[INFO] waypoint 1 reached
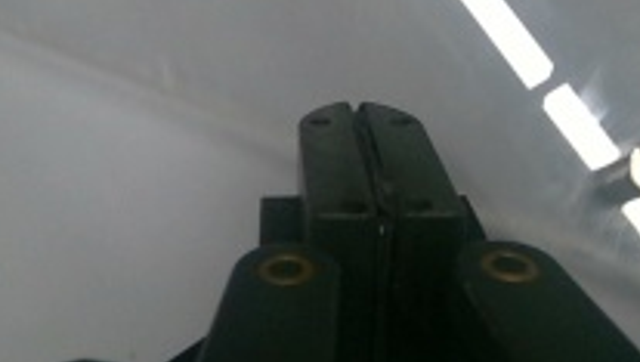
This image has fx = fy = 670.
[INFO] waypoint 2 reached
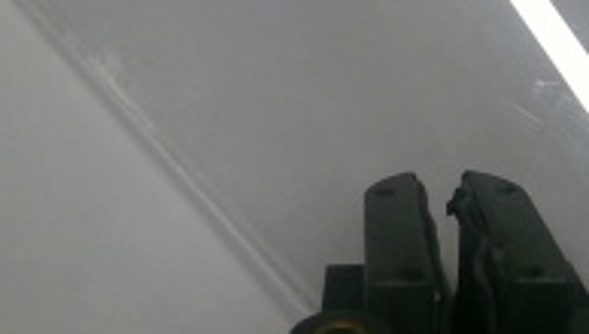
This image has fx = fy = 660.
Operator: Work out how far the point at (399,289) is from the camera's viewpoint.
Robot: About 7.3 cm.
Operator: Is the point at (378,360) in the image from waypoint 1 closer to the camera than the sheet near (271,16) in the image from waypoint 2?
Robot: Yes.
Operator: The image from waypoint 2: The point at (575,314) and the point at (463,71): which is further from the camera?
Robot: The point at (463,71).
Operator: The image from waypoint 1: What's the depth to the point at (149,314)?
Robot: About 11.8 cm.
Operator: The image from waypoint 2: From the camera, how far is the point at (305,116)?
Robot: About 13.4 cm.
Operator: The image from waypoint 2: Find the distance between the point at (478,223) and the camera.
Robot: About 8.7 cm.
